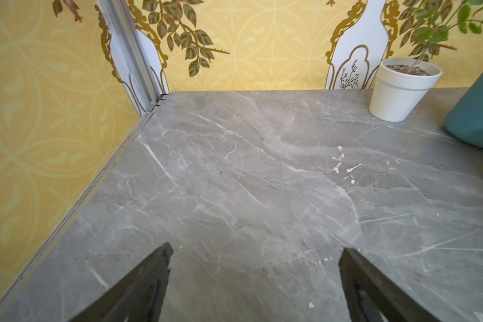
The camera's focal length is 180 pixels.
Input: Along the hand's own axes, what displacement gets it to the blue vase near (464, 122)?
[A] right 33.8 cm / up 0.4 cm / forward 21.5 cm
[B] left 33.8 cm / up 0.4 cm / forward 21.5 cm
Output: A
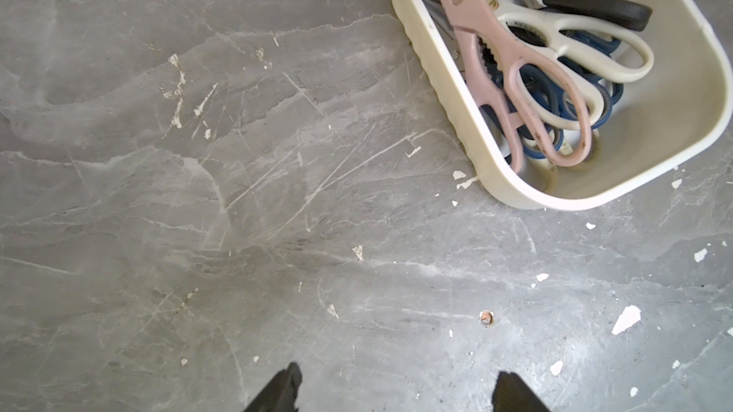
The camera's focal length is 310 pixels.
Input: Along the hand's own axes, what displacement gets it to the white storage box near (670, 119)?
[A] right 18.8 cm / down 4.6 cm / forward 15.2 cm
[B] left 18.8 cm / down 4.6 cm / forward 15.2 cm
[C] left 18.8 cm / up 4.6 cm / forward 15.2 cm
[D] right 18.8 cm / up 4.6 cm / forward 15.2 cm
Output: D
